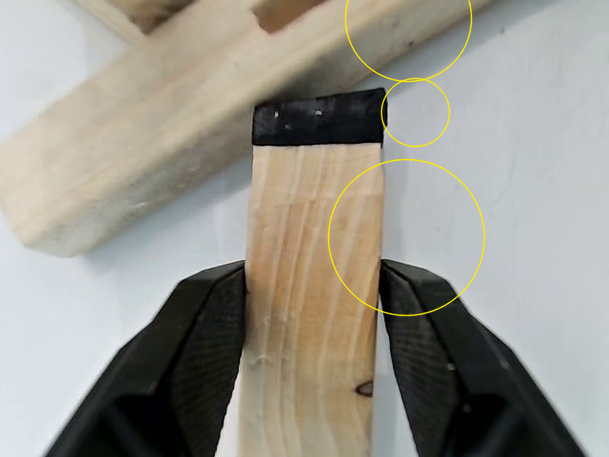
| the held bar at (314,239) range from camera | 8.2 centimetres |
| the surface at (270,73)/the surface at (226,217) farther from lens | the surface at (226,217) |
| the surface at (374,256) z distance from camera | 8.1 centimetres |
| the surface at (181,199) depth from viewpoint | 10.7 centimetres |
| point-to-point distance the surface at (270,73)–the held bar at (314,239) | 4.9 centimetres |
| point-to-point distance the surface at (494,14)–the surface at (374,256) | 9.6 centimetres |
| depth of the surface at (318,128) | 8.1 centimetres |
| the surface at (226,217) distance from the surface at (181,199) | 1.8 centimetres |
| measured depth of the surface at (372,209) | 8.0 centimetres |
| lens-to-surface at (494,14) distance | 9.8 centimetres |
